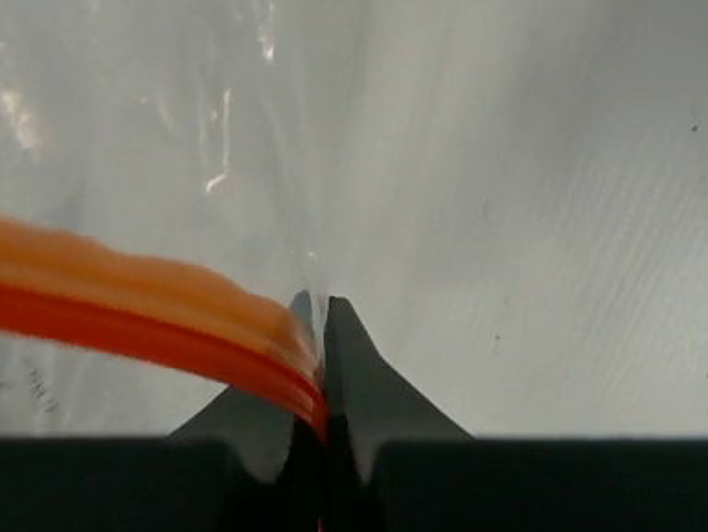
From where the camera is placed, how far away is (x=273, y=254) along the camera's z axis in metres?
0.333

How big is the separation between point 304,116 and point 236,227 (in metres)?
0.070

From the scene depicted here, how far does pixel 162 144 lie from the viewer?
0.354m

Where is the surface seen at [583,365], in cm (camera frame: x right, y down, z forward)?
(8.2, 3.5, 26.3)

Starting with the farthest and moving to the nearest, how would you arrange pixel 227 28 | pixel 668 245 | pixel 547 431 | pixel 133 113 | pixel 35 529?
pixel 133 113
pixel 227 28
pixel 547 431
pixel 668 245
pixel 35 529

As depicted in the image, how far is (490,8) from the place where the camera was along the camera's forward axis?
0.238m

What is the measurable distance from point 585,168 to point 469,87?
49 millimetres

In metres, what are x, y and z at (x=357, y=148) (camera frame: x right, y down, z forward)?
(0.001, -0.048, 0.289)

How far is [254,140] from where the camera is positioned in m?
0.317

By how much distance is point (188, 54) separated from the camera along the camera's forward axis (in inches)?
12.76

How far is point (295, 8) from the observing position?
0.284 m

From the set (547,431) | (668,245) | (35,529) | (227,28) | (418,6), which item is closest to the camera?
(35,529)

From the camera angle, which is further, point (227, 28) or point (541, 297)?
point (227, 28)

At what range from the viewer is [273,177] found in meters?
0.318

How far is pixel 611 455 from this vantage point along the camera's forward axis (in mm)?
34

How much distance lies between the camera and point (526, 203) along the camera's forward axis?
25.4 centimetres

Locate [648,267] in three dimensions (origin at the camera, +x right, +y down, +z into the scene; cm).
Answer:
(9.5, 0.0, 23.7)

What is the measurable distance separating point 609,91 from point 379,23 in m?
0.089

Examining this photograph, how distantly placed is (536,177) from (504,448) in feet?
0.738

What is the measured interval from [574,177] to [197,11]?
18.1 centimetres

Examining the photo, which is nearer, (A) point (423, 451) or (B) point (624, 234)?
(A) point (423, 451)

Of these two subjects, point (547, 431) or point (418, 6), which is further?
point (547, 431)

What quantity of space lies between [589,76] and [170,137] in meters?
0.205
